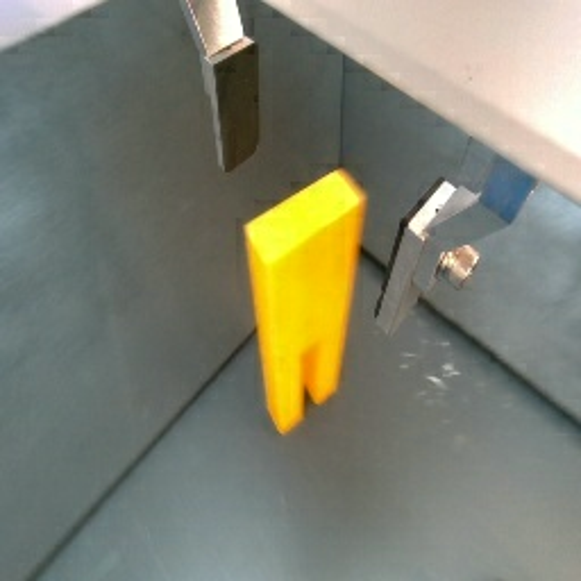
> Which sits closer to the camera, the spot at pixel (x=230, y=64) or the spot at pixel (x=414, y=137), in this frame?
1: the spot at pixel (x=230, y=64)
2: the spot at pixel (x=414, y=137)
1
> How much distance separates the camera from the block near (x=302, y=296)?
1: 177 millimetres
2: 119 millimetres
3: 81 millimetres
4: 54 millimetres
1
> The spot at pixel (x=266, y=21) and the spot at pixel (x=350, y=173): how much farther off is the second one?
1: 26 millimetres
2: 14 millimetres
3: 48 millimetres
3
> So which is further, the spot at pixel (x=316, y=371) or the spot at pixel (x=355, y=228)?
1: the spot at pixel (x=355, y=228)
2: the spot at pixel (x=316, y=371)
2
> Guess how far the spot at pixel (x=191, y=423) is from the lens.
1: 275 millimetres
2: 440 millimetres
1
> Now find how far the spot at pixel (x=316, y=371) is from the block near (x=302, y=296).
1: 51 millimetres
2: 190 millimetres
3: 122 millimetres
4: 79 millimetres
4
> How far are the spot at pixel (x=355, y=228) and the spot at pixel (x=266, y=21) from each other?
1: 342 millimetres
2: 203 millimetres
2
